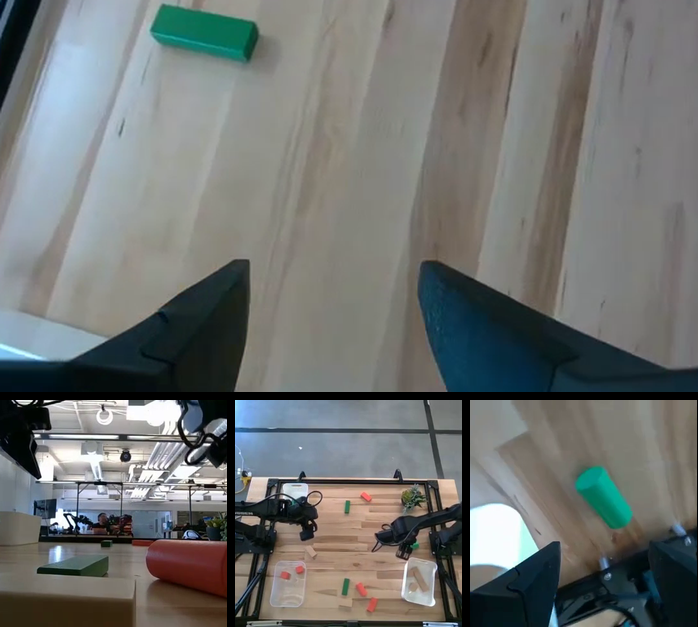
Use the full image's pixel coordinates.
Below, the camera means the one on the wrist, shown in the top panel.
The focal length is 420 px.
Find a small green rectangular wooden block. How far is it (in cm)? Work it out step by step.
Location: (204, 31)
Edge pixels: (152, 22), (257, 43)
Size in pixels = sqrt((257 - 152)^2 + (43 - 22)^2) = 107 px
True size: about 7.8 cm
Distance = focal length * true size / size in pixels = 420 * 7.8 / 107 = 30.6 cm
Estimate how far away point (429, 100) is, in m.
0.270
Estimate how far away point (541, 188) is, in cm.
24.8
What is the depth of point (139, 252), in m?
0.283
